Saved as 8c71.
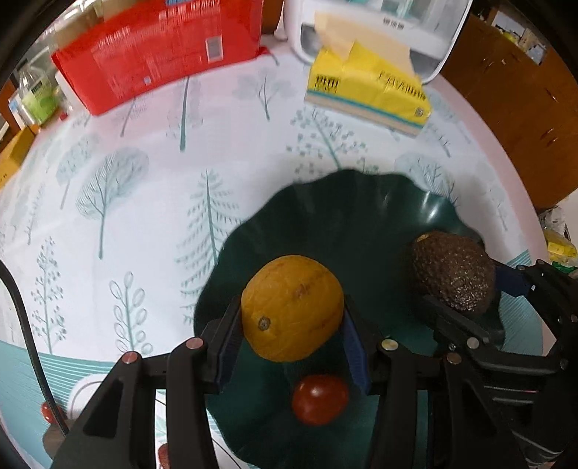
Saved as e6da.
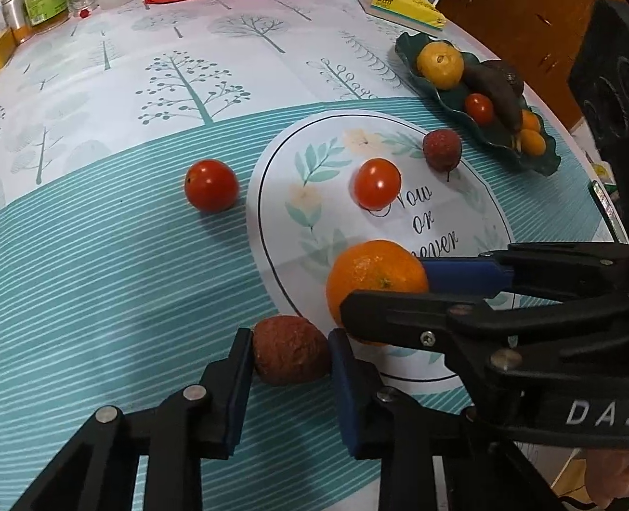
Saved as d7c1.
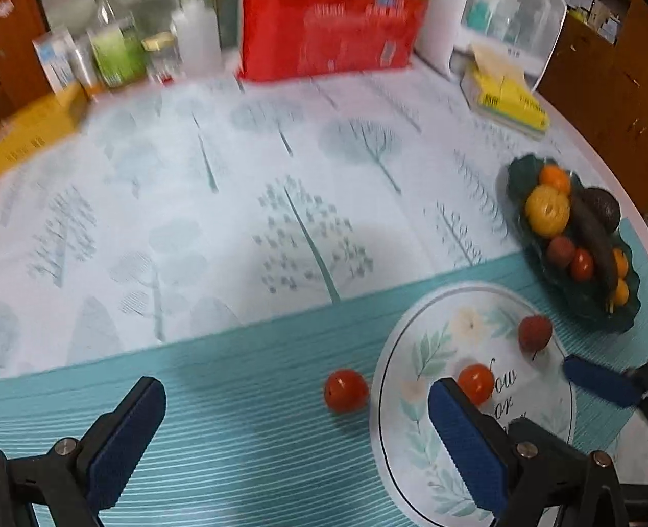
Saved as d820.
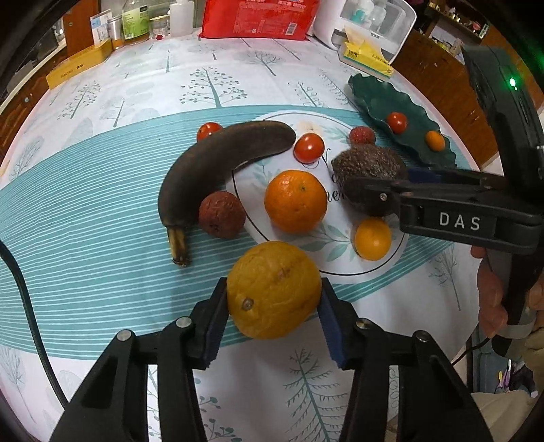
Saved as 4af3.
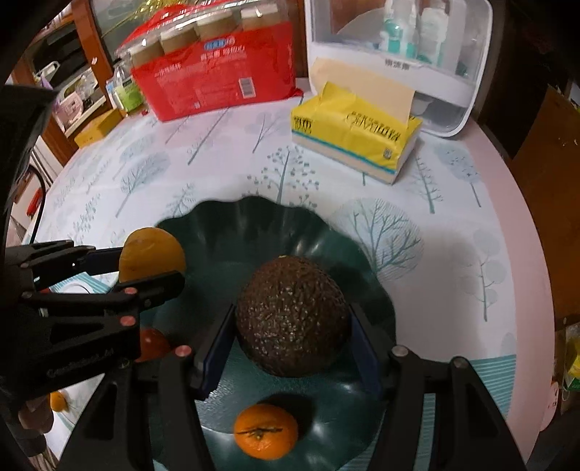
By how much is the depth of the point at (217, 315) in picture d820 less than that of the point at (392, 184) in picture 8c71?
71 millimeters
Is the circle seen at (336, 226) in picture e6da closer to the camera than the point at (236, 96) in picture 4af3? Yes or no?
yes
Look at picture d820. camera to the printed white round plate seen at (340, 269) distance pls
approximately 155 millimeters
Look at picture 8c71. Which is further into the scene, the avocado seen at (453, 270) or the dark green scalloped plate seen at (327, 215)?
the dark green scalloped plate
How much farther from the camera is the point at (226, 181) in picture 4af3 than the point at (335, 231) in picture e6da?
71 millimeters
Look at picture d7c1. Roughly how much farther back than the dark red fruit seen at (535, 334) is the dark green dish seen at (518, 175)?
approximately 101 millimeters
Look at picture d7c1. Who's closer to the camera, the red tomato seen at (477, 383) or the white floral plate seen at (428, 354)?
the red tomato
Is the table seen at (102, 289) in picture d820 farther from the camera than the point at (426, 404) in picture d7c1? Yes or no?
no
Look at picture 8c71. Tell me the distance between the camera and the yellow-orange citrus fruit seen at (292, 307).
approximately 85 millimeters
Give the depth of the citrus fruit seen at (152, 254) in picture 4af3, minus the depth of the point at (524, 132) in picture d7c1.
-271 millimeters
